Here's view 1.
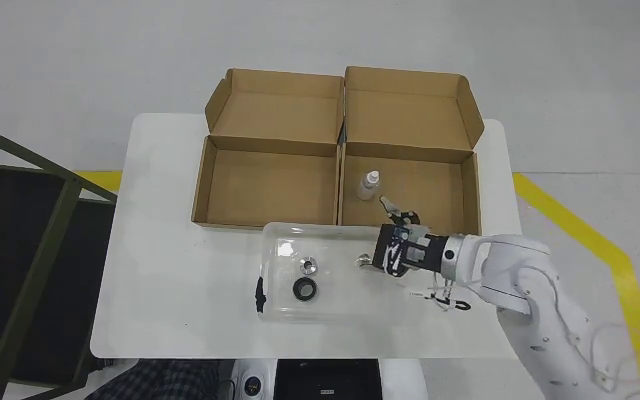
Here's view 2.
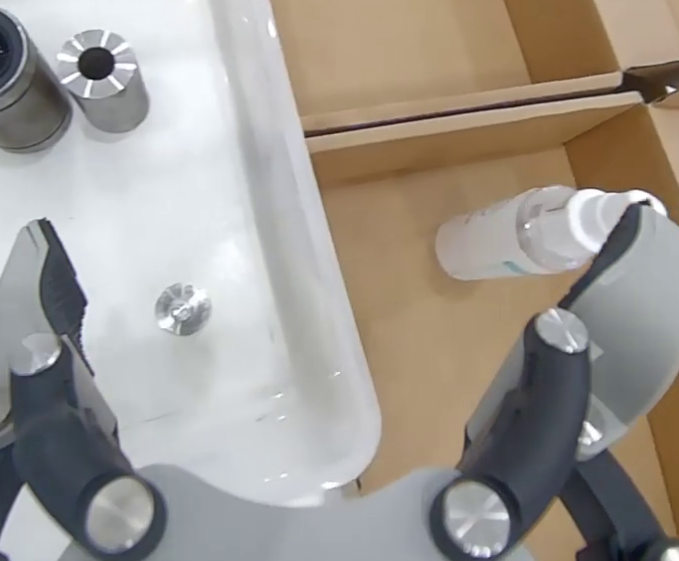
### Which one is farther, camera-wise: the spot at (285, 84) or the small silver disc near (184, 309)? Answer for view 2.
the small silver disc near (184, 309)

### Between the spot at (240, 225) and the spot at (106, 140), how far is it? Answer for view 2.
9.2 centimetres

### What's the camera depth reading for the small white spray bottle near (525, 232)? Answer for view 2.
21.1 centimetres

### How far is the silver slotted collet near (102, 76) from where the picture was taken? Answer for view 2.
22.3 centimetres

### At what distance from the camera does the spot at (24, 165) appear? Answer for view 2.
24.9 centimetres

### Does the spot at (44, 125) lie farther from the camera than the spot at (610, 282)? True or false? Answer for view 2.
true

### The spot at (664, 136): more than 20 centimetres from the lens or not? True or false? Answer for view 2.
true

